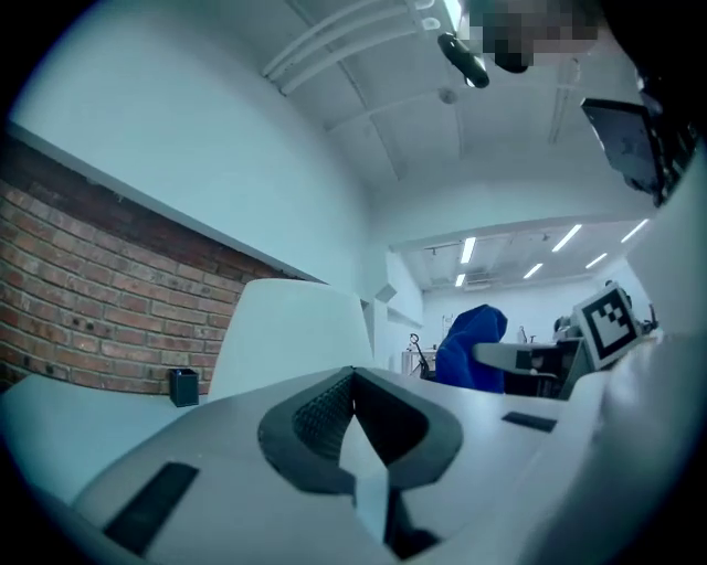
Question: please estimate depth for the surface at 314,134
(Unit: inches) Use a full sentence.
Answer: The surface at 314,134 appears at a camera distance of 48.7 inches.

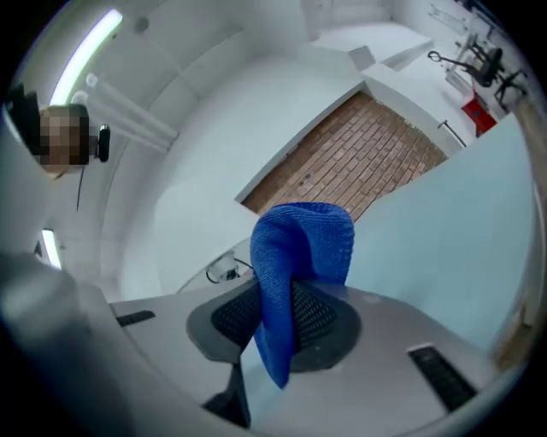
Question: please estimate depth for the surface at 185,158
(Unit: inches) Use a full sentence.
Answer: The surface at 185,158 appears at a camera distance of 45.7 inches.

